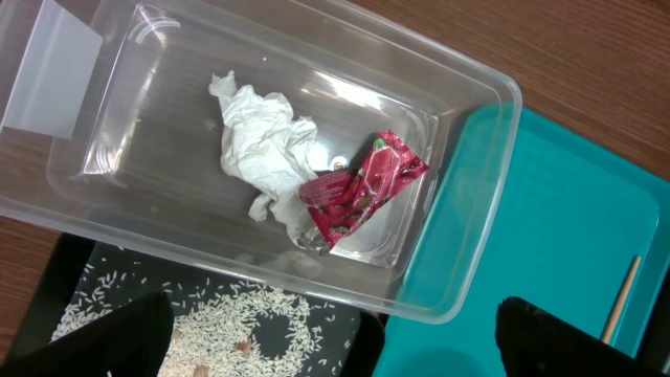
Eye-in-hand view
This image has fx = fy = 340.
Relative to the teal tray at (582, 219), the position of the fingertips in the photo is lower.
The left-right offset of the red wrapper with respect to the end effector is 8 mm to the right.
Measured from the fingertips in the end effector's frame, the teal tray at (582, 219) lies 281 mm to the right, 128 mm down and 261 mm forward.
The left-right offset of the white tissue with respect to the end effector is 54 mm to the left.
